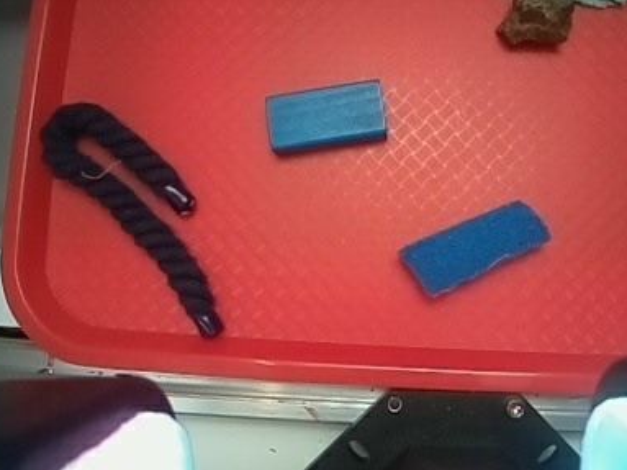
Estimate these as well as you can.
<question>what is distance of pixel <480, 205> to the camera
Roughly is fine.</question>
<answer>Depth: 29 cm.</answer>
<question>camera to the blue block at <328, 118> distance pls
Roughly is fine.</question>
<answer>Maybe 29 cm.</answer>
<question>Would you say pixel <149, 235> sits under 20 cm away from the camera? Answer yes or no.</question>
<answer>no</answer>
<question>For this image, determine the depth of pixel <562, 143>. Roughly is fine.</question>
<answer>Estimated at 29 cm.</answer>
